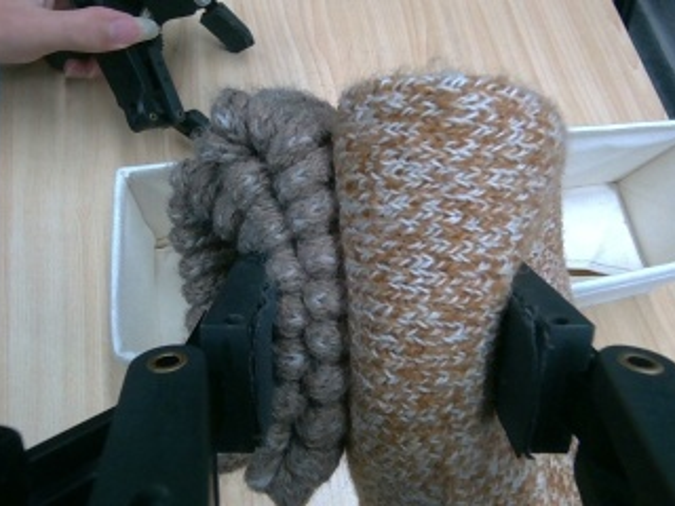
Estimate the distance that separates the spot at pixel column 174, row 298 and the spot at pixel column 127, row 283. Report lengths in inches. A rough figure will do. Just the number.
3
Any idea how far the spot at pixel column 365, row 108 is from the spot at pixel column 608, row 199, in inches? A rough figure will do. Just the number.
15
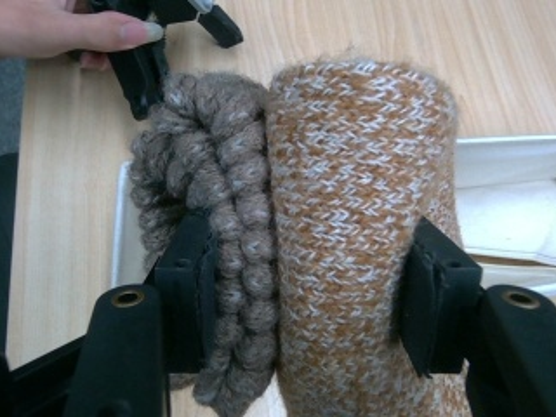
Estimate the distance that separates the spot at pixel column 92, row 360 and the spot at pixel column 442, row 101. Report lengths in inches. A rough figure will do. Just the number.
3
Any idea how far the spot at pixel column 261, row 131 is from the spot at pixel column 247, row 54, in inches? A rough figure will do. Just the number.
12
